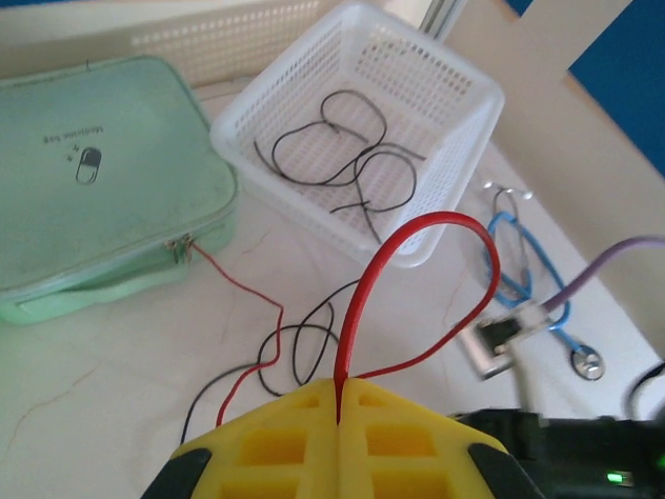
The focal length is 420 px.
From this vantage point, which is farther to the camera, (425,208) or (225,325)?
(425,208)

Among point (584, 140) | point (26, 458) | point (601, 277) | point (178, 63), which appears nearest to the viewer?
point (26, 458)

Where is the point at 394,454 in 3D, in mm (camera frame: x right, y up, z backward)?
(11, -36, -73)

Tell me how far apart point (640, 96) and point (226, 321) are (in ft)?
1.95

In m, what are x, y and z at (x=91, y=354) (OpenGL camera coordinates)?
(-0.235, -0.102, -0.400)

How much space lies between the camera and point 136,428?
384 millimetres

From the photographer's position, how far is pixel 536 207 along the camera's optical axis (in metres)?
0.64

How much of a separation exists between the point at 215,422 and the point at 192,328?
0.10m

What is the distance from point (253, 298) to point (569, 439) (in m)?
0.33

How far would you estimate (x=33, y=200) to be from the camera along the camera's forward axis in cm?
36.2

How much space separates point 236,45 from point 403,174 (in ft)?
0.96

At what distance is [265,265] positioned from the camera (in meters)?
0.48

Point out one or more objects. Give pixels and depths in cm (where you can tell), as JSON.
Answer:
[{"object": "mint case", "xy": [101, 197], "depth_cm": 38.1}, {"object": "red cable", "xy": [418, 223]}]

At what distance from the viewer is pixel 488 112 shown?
1.822 ft

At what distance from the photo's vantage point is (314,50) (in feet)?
1.77

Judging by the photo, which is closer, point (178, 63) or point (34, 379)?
point (34, 379)

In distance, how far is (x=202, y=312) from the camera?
44.4 centimetres

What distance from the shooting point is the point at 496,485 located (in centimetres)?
5.4
